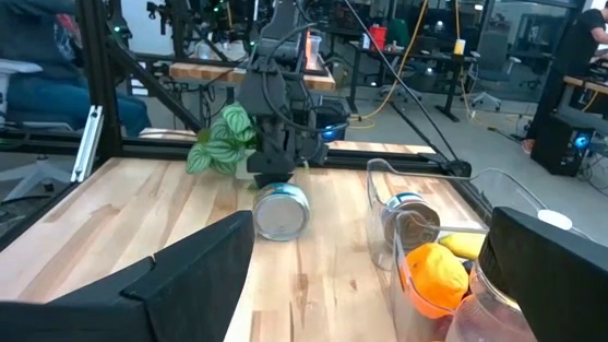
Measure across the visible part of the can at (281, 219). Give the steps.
Real span: about 9.0 cm
Endpoints: (281, 183), (281, 240)
Span in pixels = 240 - 183 = 57 px
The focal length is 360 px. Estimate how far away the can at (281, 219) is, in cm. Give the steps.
Distance from the camera = focal length * real span / span in pixels = 360 * 9.0 / 57 = 56.8 cm
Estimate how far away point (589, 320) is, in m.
0.071
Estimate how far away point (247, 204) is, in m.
0.627
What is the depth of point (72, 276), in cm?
42.5
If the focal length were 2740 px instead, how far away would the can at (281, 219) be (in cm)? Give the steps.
Distance from the camera = focal length * real span / span in pixels = 2740 * 9.0 / 57 = 432.6 cm
